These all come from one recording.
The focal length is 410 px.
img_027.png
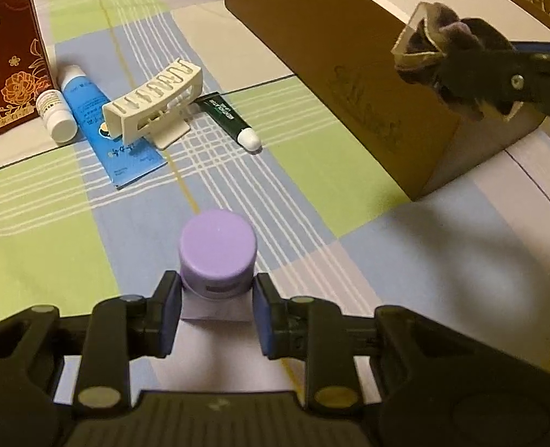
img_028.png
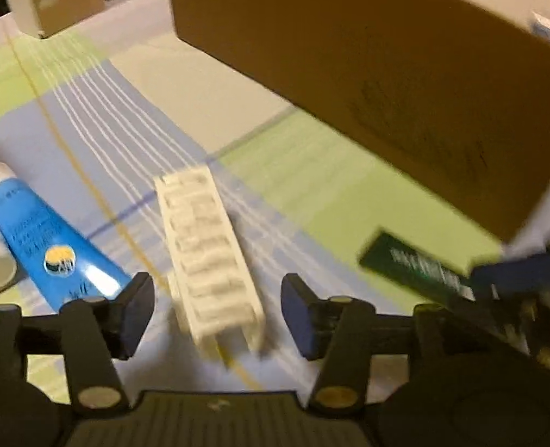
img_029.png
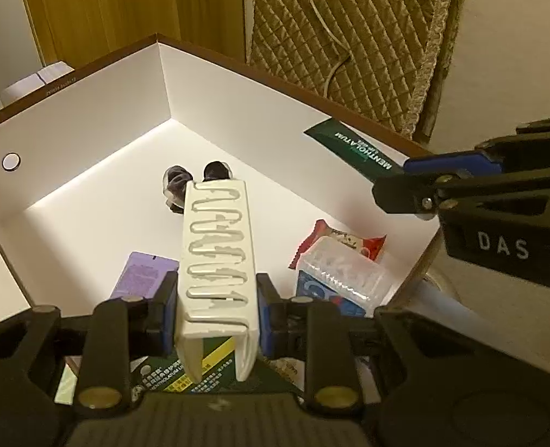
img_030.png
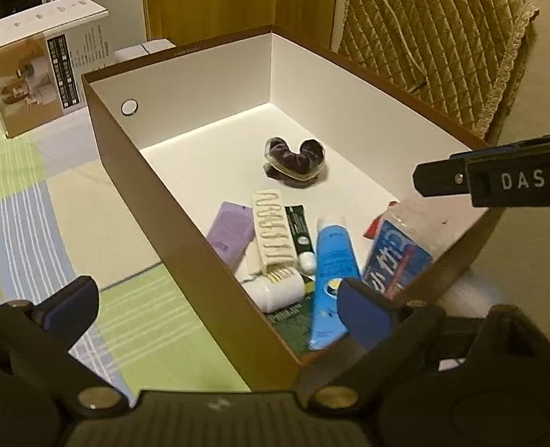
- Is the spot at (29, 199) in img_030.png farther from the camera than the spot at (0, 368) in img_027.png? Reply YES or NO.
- YES
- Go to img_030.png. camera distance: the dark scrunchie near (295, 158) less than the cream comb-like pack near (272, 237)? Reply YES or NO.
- NO
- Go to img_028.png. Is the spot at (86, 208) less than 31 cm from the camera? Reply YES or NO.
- YES
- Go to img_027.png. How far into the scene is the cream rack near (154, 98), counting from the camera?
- 28.9 cm
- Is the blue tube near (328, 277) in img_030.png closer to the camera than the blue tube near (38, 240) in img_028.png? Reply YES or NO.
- NO
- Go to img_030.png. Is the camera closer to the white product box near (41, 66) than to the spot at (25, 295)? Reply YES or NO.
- NO
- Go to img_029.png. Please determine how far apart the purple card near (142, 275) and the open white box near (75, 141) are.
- 17.2 cm
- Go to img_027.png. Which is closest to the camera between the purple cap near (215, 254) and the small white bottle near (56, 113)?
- The purple cap
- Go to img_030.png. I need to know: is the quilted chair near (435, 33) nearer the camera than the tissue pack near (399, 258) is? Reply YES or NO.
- NO
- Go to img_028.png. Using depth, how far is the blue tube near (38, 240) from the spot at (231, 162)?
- 12.8 cm
